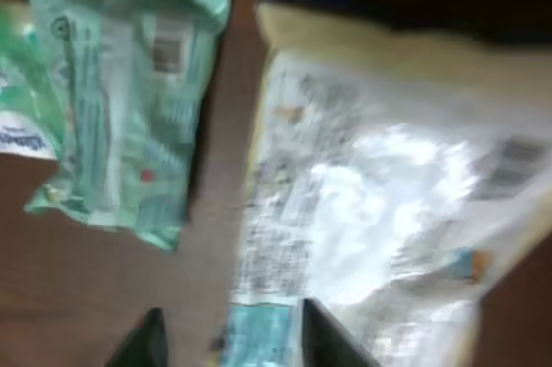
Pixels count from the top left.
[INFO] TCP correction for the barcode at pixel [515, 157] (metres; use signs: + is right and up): [0.10, 0.02]
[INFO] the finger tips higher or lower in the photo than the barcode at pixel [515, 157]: lower
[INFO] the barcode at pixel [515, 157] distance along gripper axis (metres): 0.06
